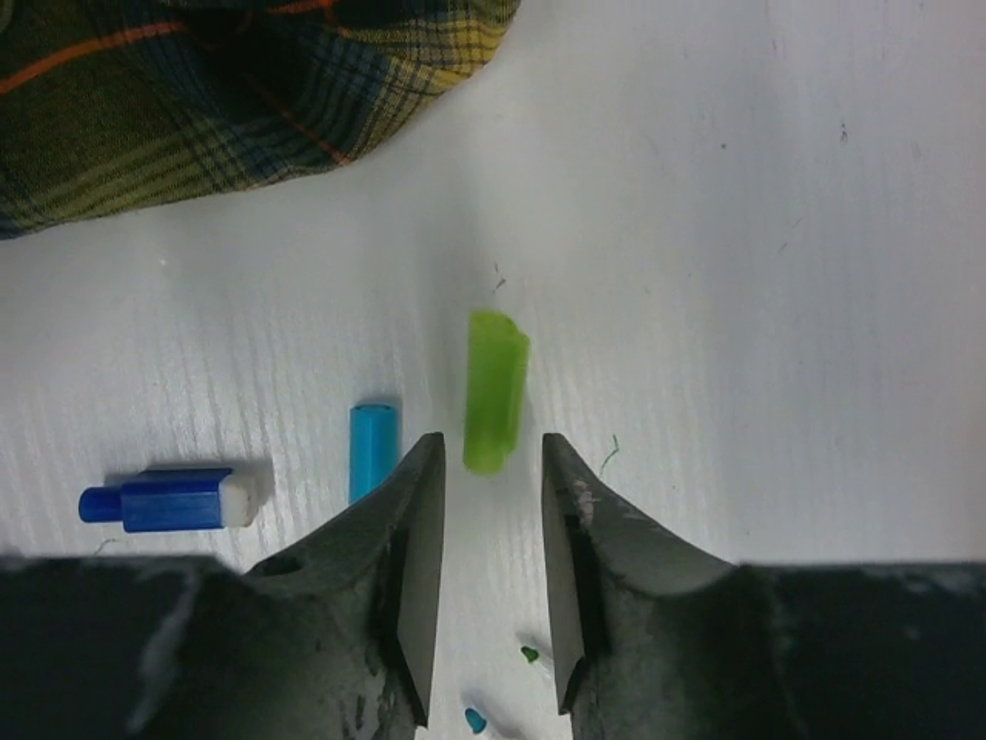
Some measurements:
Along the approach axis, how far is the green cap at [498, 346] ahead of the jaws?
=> 2.3 cm
